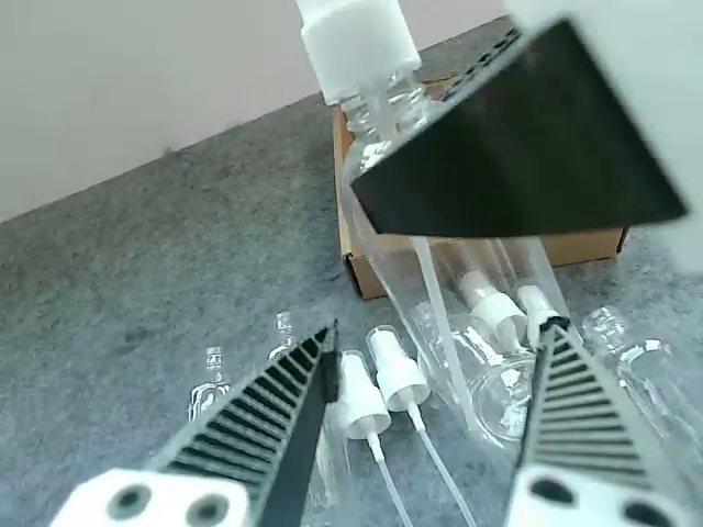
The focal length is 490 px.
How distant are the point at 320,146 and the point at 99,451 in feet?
0.876

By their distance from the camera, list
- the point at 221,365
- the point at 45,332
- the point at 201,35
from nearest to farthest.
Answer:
the point at 221,365 < the point at 45,332 < the point at 201,35

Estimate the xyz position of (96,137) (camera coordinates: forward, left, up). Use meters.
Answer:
(0.431, 0.220, 0.107)

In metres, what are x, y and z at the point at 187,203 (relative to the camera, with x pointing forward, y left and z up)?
(0.401, 0.132, 0.047)

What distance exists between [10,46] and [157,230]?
0.171m

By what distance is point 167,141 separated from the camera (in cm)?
45.1

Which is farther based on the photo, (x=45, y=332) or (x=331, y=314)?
(x=45, y=332)

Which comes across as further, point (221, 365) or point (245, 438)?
point (221, 365)

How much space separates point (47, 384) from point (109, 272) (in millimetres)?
89

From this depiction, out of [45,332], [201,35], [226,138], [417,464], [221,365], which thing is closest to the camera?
[417,464]

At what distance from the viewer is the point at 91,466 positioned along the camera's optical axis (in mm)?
271

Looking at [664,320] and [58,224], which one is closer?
[664,320]

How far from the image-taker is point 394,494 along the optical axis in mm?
226

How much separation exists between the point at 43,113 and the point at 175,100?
104 mm

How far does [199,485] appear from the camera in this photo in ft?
0.251

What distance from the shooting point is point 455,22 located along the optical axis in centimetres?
46.6

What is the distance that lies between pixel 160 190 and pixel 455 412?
308mm

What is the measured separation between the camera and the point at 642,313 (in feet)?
0.836

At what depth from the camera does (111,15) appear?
376mm

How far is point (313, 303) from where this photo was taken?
1.006ft

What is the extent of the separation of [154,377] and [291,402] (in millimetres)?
227

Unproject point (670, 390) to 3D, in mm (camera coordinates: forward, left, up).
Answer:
(228, -147, -59)

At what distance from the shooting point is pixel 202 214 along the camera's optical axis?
38.8 centimetres
